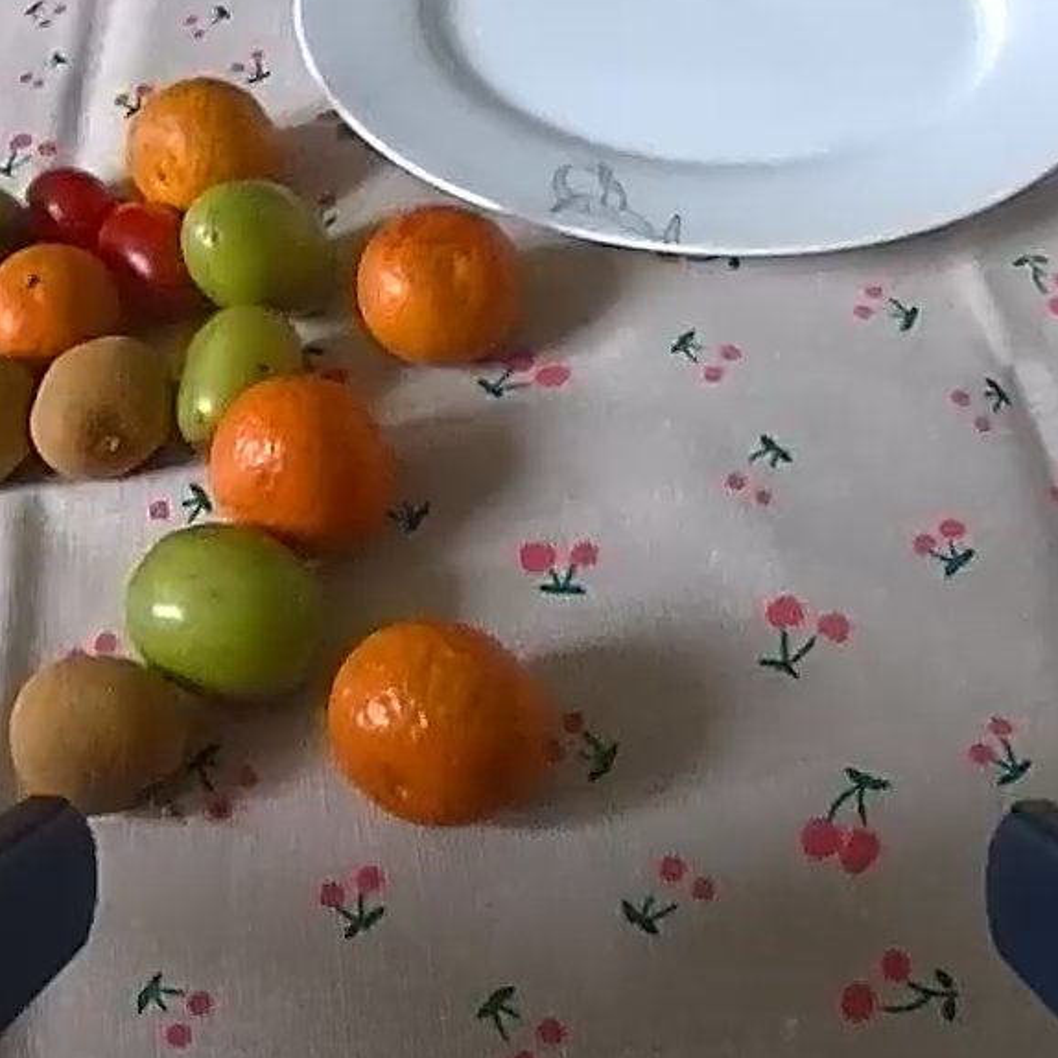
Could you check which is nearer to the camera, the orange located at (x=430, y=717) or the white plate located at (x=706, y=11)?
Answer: The orange
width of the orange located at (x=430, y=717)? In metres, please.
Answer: 0.034 metres
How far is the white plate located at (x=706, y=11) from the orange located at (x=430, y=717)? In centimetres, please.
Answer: 20.5 centimetres
